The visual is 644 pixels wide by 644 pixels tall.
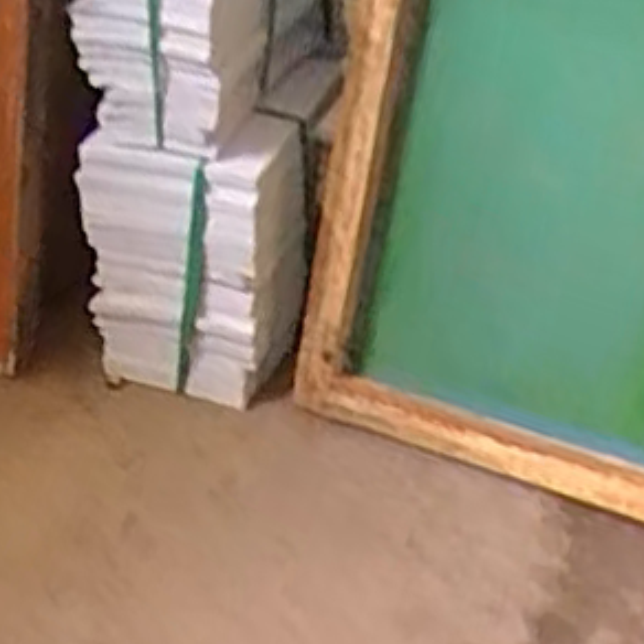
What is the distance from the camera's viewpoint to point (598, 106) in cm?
98.1

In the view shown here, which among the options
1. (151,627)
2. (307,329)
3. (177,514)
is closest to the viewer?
(151,627)

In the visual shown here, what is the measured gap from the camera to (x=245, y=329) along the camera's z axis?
1.02m

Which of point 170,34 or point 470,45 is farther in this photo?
point 470,45

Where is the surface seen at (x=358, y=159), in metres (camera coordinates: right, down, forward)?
(0.030, -0.132, 1.013)

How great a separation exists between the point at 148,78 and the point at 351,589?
0.41 meters

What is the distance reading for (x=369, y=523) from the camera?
95.3cm

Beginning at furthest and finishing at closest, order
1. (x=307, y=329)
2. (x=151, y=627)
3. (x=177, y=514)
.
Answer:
(x=307, y=329) > (x=177, y=514) > (x=151, y=627)

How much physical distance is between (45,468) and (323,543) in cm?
23.3

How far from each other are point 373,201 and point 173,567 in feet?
1.13

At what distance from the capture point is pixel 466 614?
2.880 feet

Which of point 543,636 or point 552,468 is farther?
point 552,468

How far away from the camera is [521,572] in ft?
3.00

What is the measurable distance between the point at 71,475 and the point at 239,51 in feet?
1.23

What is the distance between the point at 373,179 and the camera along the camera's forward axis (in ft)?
3.38

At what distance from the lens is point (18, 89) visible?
1001 mm

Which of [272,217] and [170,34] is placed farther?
[272,217]

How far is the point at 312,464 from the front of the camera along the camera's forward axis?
1.01m

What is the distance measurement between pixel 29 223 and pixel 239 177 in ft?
0.66

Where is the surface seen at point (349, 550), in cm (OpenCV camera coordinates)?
(2.1, 17.4, 92.9)

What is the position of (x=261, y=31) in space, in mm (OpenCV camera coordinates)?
(-50, -240, 1038)

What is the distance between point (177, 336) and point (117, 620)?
0.868 feet

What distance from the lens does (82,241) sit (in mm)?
1026
